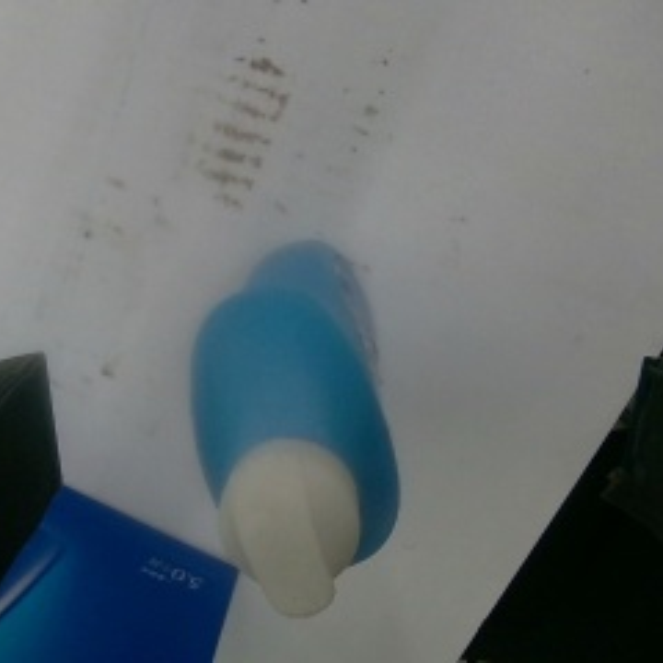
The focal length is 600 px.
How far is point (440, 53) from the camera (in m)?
0.279
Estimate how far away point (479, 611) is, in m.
0.345
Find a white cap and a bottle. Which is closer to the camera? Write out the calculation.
White cap: at (291, 520), depth ~ 12.7 cm
Bottle: at (291, 421), depth ~ 14.8 cm
Compare the depths: 12.7 < 14.8
Answer: white cap
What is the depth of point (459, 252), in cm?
30.0
